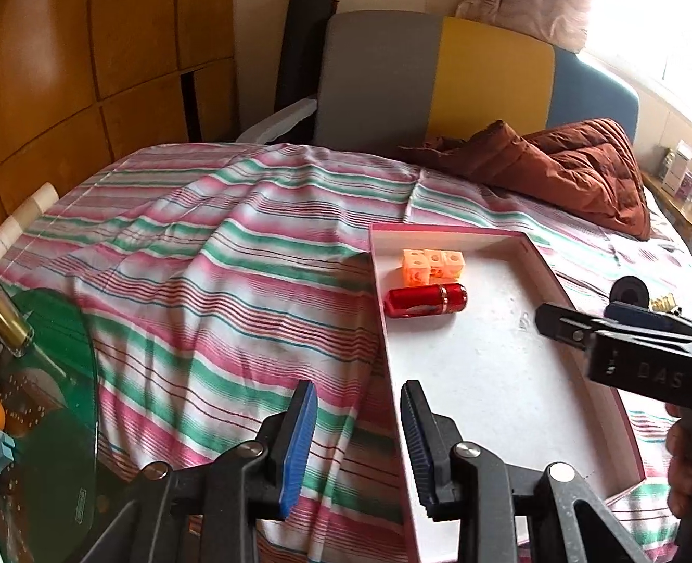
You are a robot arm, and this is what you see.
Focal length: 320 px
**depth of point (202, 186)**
The camera sees point (202, 186) at a depth of 44.4 centimeters.

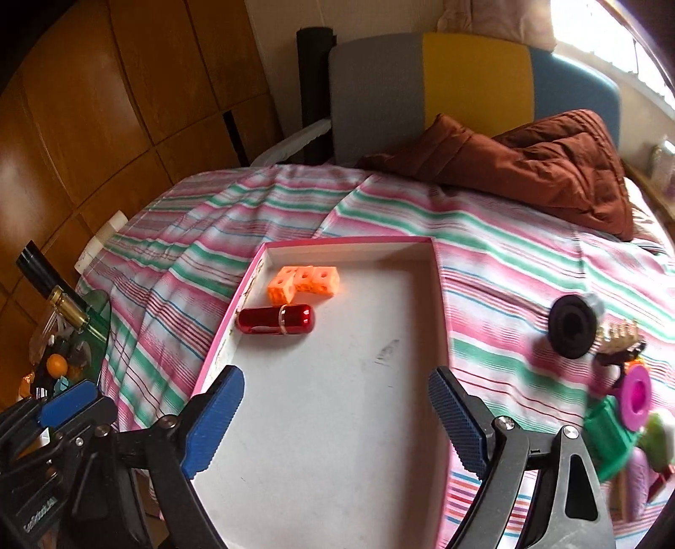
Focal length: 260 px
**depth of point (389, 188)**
The camera sees point (389, 188) at a depth of 37.1 centimeters.

